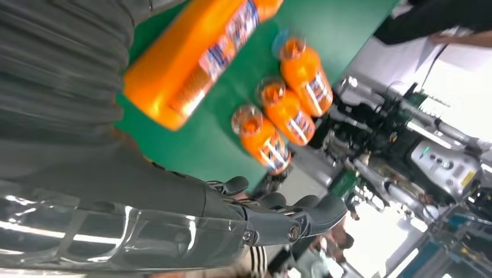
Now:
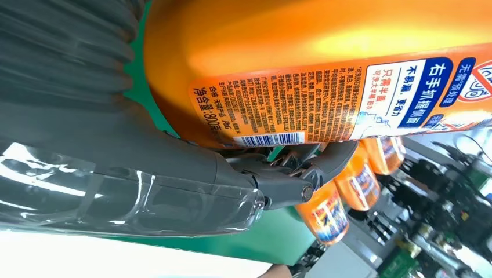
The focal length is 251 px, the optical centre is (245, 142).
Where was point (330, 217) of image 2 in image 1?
[274, 151]
